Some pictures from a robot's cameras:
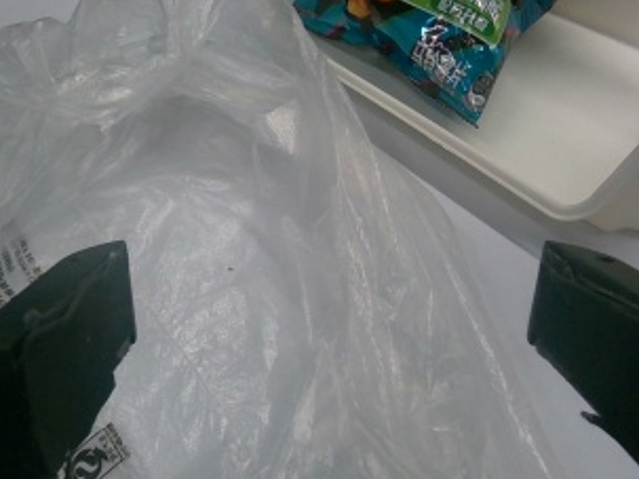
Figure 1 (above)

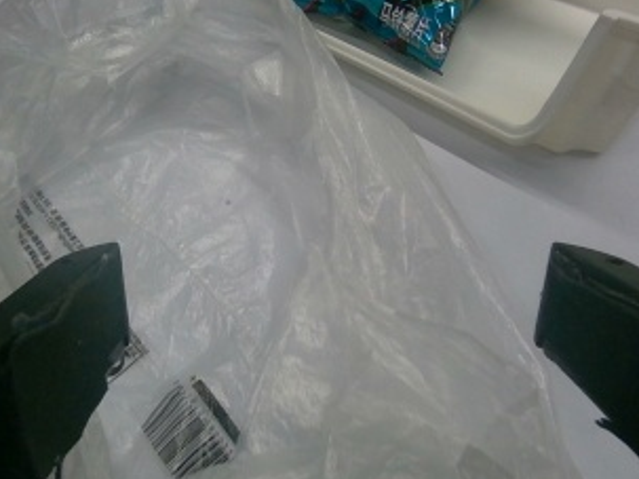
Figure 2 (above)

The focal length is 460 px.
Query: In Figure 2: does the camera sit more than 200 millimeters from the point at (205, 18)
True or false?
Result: True.
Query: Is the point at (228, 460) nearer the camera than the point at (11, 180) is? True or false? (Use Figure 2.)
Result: True.
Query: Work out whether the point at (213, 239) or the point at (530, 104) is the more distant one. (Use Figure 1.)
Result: point at (530, 104)
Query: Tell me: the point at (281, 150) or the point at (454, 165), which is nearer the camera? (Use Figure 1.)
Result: point at (281, 150)
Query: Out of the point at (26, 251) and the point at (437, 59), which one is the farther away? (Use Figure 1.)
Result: point at (437, 59)
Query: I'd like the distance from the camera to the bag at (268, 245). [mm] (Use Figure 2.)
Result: 218
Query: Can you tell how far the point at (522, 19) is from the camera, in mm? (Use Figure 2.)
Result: 349
